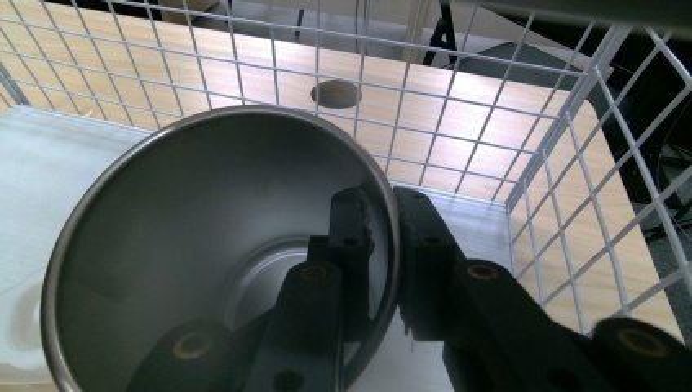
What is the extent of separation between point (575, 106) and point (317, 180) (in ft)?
0.453

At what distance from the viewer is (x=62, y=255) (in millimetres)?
95

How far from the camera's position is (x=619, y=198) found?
26.4 centimetres

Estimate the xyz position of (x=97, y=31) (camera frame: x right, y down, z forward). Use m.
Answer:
(-0.276, -0.184, 0.392)

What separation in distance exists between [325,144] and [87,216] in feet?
0.253

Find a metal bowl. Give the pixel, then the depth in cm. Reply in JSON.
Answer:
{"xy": [204, 245], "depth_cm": 15.8}

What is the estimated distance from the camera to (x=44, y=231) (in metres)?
0.213

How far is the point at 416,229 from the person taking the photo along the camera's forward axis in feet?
0.280

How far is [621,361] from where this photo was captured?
51 mm

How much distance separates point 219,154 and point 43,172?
19.3 centimetres

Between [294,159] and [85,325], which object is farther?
[294,159]

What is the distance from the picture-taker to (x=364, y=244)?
82 millimetres

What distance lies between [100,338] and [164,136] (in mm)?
64

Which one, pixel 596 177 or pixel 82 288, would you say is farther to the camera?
pixel 596 177

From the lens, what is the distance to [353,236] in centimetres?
8.4

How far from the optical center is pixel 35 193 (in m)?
0.232

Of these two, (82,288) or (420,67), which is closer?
(82,288)

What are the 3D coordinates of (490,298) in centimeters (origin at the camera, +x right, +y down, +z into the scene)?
(2.6, 1.8, 6.3)
